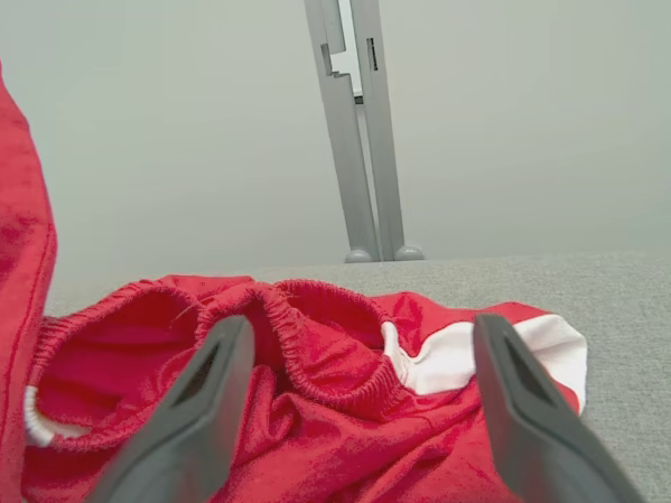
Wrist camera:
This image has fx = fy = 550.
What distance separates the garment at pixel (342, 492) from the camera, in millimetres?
199 mm
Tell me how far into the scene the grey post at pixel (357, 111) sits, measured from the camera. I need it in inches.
26.9 in
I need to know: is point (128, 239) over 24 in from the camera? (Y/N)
Y
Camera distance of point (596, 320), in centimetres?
31.0 cm
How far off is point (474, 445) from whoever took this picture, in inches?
7.6 in
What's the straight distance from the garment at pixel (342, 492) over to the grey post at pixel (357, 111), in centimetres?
55.0 cm
